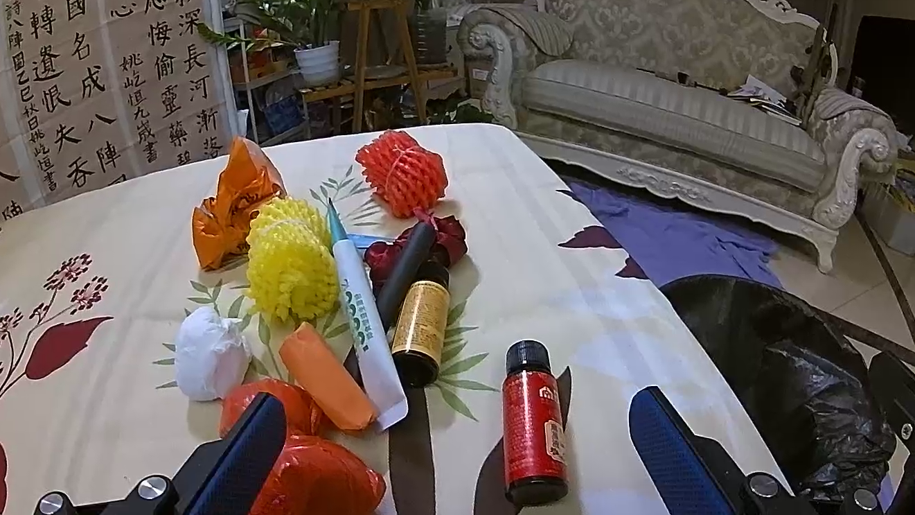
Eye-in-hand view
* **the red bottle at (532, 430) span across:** 2 centimeters
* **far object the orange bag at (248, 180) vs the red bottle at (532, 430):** the orange bag
